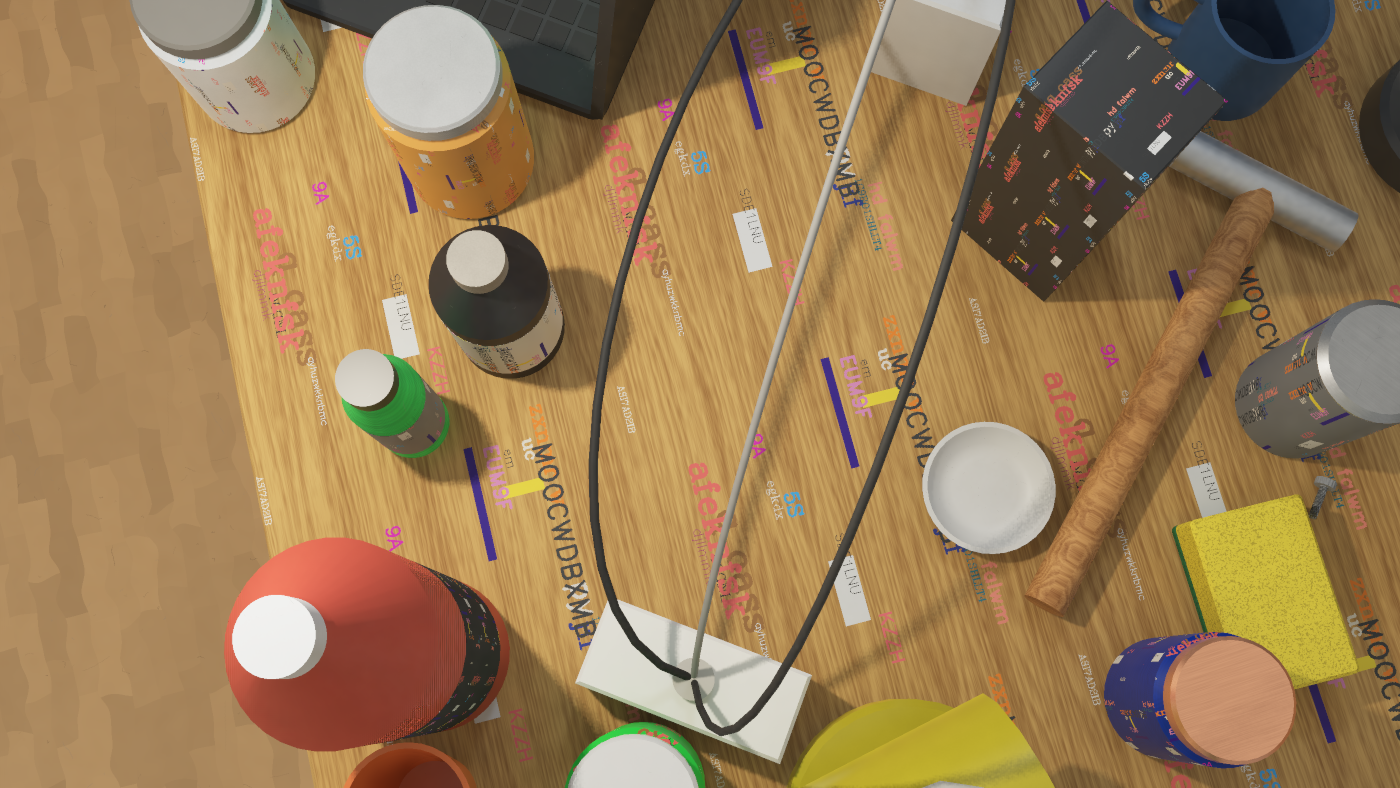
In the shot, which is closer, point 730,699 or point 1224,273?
point 730,699

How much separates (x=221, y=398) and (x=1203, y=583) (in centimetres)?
108.7

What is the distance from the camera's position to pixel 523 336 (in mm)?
763

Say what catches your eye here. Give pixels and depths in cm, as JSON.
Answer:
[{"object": "jar", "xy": [1201, 699], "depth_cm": 69.3}, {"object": "sponge", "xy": [1268, 586], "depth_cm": 78.4}]

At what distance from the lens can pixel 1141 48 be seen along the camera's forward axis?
673 mm

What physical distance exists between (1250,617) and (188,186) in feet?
4.042

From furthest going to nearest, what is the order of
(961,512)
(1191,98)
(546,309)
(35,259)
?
1. (35,259)
2. (961,512)
3. (546,309)
4. (1191,98)

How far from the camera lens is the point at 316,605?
1.732 ft

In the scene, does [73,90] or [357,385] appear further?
[73,90]

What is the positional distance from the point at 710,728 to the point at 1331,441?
1.248 ft

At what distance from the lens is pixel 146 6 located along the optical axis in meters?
0.766

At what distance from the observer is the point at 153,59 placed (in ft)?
5.242

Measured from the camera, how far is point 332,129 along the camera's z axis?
876 millimetres

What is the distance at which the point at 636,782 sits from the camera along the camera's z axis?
0.670m

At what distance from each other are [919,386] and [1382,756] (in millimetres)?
336

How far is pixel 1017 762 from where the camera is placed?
65.7cm

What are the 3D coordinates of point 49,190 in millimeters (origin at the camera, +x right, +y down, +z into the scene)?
(-727, -227, 1566)

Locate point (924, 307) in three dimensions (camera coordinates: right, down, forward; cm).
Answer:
(13.7, -5.3, 85.3)
